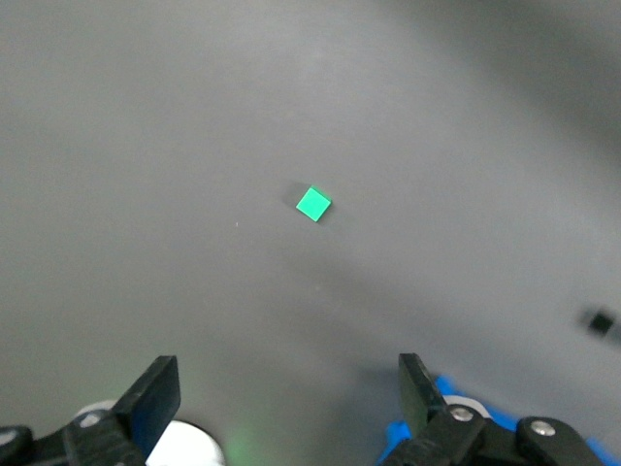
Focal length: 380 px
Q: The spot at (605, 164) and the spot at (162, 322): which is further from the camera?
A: The spot at (162, 322).
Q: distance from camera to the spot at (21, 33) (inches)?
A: About 20.7 inches.
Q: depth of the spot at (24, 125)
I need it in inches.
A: About 22.1 inches.
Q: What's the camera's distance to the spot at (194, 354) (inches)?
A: About 25.1 inches.
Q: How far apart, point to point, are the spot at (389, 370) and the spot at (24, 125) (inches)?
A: About 26.9 inches.
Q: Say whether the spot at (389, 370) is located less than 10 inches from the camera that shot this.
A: Nope.
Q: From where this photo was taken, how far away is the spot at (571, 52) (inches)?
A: About 19.0 inches.
